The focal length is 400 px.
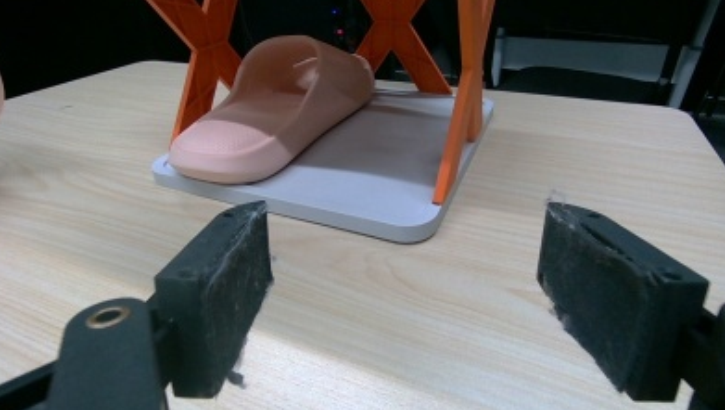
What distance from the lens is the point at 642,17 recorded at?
828 millimetres

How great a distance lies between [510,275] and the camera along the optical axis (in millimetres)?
224

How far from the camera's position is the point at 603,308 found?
0.07 meters

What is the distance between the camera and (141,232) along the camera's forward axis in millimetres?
273

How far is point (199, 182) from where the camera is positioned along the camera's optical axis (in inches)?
11.98

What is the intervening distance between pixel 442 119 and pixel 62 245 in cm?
32.2

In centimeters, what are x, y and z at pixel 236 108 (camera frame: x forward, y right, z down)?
(34.8, -10.9, -8.4)

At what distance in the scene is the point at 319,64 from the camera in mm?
345

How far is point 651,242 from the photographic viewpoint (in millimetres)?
243

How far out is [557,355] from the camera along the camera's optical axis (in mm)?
180

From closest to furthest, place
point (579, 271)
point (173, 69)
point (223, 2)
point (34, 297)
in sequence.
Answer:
point (579, 271)
point (34, 297)
point (223, 2)
point (173, 69)

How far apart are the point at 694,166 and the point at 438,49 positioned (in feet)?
6.74

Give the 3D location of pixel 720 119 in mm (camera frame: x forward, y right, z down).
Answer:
(1781, 1621, -387)

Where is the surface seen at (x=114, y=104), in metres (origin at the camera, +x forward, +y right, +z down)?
(0.504, -0.311, -0.126)

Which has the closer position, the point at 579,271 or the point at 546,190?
the point at 579,271

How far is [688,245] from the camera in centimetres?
23.8

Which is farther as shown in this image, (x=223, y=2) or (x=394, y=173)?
(x=223, y=2)

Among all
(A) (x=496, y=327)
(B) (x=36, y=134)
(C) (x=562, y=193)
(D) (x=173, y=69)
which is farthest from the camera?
(D) (x=173, y=69)

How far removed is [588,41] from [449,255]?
1.78m

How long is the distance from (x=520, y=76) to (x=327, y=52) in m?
1.05

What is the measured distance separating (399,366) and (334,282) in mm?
62

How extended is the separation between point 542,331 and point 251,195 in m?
0.20

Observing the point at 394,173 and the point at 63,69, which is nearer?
the point at 394,173
